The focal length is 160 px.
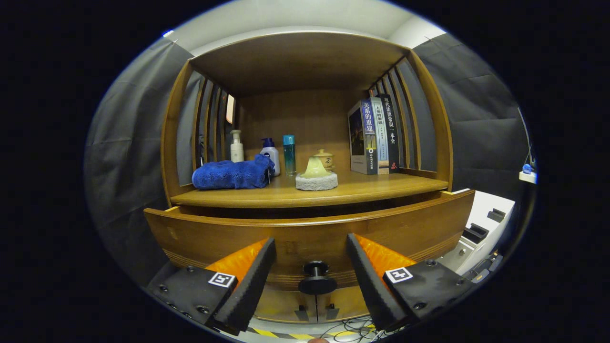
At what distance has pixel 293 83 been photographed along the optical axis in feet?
1.556

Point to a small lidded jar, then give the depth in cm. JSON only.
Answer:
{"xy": [325, 158], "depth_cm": 49.0}

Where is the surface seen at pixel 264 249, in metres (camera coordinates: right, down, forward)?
(-0.038, 0.072, 0.120)

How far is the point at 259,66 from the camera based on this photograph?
329 millimetres

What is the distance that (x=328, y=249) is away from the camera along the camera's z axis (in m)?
0.149

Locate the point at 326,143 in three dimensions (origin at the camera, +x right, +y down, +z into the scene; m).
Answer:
(0.066, -0.146, 0.568)

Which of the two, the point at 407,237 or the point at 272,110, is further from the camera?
the point at 272,110

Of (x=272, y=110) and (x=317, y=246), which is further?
(x=272, y=110)

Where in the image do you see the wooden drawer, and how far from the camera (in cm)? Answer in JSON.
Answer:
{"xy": [229, 233], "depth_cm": 14.8}

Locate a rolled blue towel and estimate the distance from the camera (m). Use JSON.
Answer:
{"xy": [232, 174], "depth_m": 0.285}

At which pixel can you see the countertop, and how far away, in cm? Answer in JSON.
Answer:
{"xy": [381, 187], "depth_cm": 25.1}

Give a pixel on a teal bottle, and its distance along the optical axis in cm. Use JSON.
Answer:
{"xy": [289, 155], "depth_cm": 50.6}

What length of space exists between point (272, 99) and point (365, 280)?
2.192 ft

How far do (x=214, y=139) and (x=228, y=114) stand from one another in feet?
0.560

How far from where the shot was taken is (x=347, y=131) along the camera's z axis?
557 millimetres

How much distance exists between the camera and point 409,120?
31.9 cm

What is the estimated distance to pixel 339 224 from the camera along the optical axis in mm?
147

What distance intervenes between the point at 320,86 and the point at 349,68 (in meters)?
0.167

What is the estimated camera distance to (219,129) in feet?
1.432

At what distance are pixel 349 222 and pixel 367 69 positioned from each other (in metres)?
0.520

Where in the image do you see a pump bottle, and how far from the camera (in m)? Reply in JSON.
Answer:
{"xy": [237, 146], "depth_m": 0.492}

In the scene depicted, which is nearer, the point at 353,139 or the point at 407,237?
the point at 407,237

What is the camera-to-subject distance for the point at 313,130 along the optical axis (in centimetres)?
56.2
